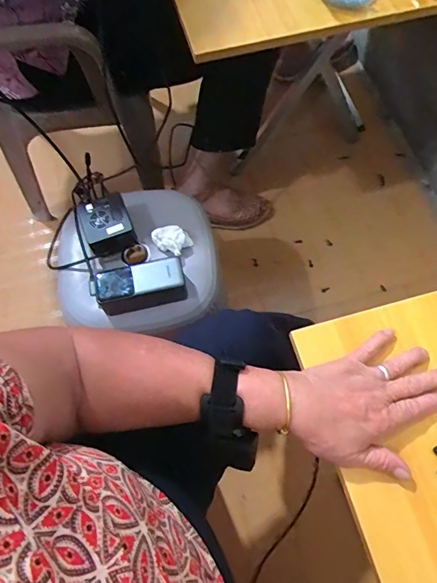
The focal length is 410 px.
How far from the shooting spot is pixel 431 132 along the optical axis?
1015 millimetres

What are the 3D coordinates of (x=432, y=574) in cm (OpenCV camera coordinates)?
(17.4, 23.0, 33.4)

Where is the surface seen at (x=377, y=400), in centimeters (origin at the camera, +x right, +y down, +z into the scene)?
(13.6, 9.3, 35.1)

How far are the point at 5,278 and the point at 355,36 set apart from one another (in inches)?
44.58

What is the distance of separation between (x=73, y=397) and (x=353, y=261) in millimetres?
807

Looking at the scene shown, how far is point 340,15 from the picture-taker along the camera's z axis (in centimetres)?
56.4

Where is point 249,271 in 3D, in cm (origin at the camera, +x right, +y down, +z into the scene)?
(7.2, -4.6, 94.9)

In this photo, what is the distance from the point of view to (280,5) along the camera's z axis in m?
0.597

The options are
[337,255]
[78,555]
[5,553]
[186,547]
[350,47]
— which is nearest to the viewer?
[5,553]

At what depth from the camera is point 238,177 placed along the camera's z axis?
3.294 feet

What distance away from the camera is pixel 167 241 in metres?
0.627

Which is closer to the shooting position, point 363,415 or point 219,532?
point 363,415

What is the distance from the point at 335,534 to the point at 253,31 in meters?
0.813

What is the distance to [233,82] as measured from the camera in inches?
31.83

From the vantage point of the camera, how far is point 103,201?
2.050 feet

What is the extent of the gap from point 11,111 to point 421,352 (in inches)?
26.95

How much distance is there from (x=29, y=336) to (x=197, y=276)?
1.155 feet

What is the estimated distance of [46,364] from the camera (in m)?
0.310

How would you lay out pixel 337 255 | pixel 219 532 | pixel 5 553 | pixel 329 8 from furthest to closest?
pixel 337 255
pixel 219 532
pixel 329 8
pixel 5 553

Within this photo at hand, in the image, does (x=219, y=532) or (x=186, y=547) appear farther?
(x=219, y=532)

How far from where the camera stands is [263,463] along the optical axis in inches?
30.63

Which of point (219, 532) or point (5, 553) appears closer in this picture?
point (5, 553)

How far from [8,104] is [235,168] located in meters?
0.504
